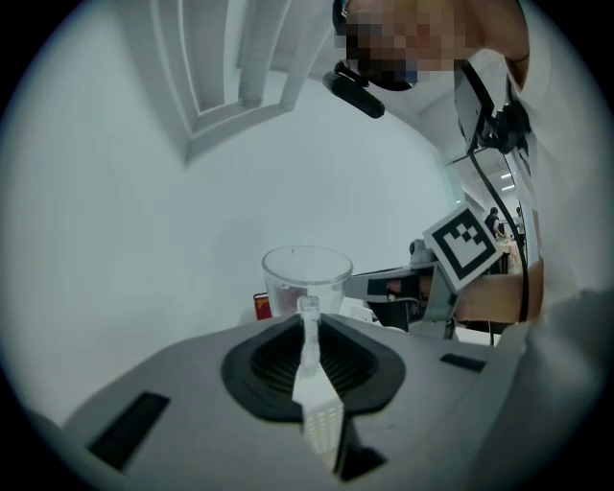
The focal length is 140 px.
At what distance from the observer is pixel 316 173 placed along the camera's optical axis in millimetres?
638

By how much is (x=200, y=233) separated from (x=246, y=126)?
53.8 cm

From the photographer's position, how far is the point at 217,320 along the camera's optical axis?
18.74 inches

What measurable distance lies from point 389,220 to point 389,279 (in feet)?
2.499

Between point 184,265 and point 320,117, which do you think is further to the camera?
point 320,117

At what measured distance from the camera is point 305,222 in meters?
0.611

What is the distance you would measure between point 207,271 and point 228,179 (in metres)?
0.375

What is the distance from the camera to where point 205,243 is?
1.586 ft

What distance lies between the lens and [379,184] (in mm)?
765

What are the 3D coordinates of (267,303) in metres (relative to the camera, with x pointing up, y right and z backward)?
(-0.187, -0.131, -0.435)

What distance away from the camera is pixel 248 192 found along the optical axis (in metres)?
0.543

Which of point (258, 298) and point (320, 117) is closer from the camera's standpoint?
point (258, 298)

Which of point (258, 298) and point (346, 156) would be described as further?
point (346, 156)

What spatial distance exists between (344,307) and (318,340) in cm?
37.0

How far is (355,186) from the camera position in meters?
0.706

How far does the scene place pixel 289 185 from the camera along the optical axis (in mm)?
596

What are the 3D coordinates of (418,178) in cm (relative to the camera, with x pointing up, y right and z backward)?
(52.8, 87.9, -92.4)

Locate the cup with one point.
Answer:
[308, 277]
